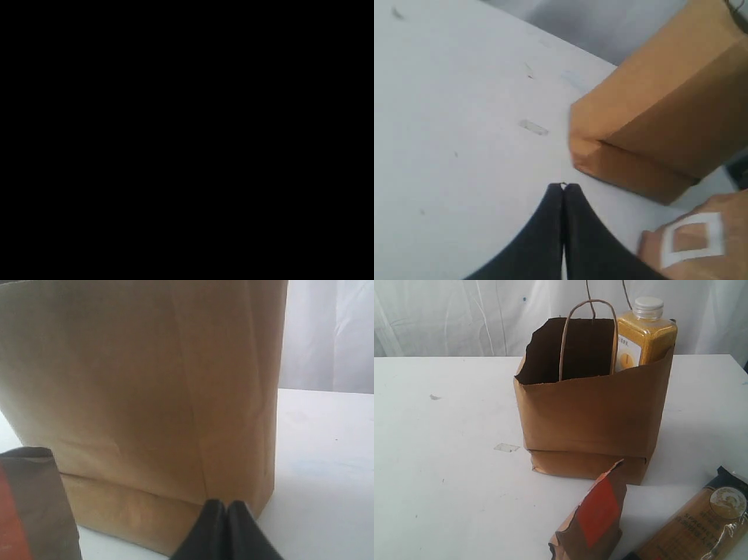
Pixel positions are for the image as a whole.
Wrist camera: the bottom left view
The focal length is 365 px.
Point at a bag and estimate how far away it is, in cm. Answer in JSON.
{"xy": [136, 379], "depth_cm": 26.5}
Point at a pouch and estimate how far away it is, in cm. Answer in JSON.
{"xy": [23, 550], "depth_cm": 23.2}
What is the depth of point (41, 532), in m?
0.235
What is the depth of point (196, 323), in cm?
23.9
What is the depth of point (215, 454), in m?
0.296
